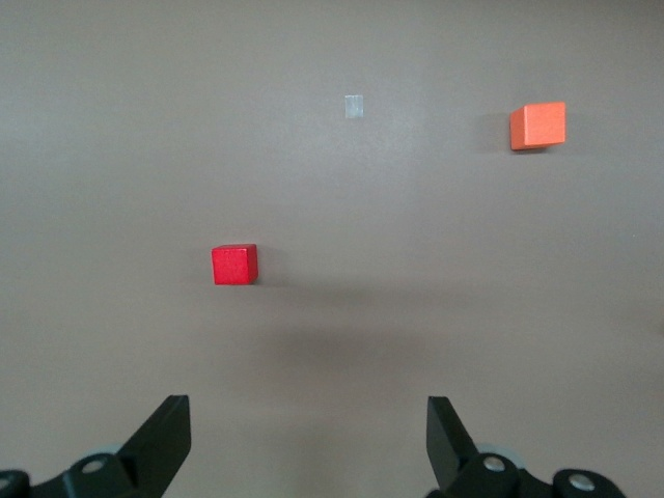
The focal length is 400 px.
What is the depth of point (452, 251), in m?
0.57
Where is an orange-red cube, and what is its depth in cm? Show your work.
Position in the image: (535, 123)
Edge pixels: (536, 103), (539, 147)
Span in pixels = √((539 - 536)² + (147 - 103)²) = 44 px
Actual span ≈ 5.5 cm
Distance = focal length · actual span / span in pixels = 400 · 5.5 / 44 = 50.0 cm
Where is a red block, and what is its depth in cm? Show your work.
Position in the image: (233, 261)
Edge pixels: (213, 266), (256, 263)
Span in pixels = √((256 - 213)² + (266 - 263)²) = 43 px
Actual span ≈ 5.8 cm
Distance = focal length · actual span / span in pixels = 400 · 5.8 / 43 = 54.0 cm
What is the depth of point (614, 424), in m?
0.59
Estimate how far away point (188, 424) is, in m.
0.16
